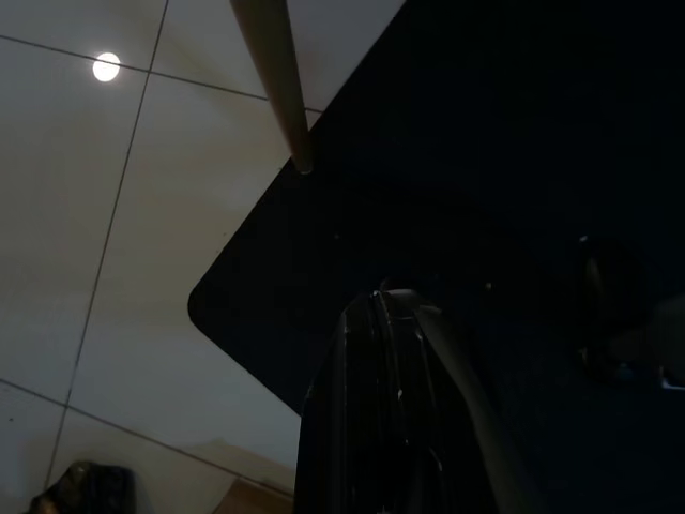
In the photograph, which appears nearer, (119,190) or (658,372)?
(658,372)

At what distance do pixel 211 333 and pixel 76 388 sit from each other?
0.954ft

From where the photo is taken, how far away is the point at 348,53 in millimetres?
655

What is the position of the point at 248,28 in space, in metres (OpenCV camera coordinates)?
(-0.081, -0.199, 0.356)

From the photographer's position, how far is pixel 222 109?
701 mm

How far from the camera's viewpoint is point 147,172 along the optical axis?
734mm

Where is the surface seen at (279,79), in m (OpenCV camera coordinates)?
(-0.064, -0.182, 0.420)

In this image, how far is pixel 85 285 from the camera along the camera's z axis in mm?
757

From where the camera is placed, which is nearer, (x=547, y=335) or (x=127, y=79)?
(x=547, y=335)

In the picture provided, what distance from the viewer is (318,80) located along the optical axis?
2.173 feet

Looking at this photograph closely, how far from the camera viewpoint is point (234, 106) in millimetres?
695

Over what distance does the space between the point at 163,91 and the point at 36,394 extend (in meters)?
0.594

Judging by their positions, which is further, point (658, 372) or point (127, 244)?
point (127, 244)

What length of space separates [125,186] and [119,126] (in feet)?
0.342

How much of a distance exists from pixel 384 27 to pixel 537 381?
0.574 metres

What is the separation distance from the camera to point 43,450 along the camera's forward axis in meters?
0.763

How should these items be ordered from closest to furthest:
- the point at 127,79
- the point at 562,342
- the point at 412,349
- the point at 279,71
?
the point at 412,349 → the point at 279,71 → the point at 562,342 → the point at 127,79

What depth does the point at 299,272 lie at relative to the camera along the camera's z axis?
66.7 cm

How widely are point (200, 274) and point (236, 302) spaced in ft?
0.259

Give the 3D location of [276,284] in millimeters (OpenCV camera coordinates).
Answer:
(-107, 36, 675)

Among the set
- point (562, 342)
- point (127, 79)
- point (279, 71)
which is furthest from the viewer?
point (127, 79)

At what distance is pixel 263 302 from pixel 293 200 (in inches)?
6.65

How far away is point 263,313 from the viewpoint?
2.232 ft
